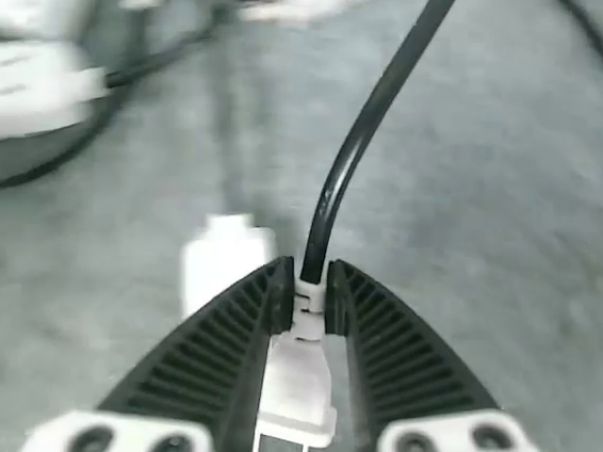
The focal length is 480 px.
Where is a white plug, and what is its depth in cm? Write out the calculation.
Location: (44, 83)
Endpoints: (48, 42), (48, 130)
Apparent span = 130 - 42 = 88 px
Physical span: about 3.6 cm
Distance = focal length * physical span / apparent span = 480 * 3.6 / 88 = 19.6 cm
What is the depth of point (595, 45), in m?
0.21
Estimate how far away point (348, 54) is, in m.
0.21
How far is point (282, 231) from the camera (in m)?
0.21
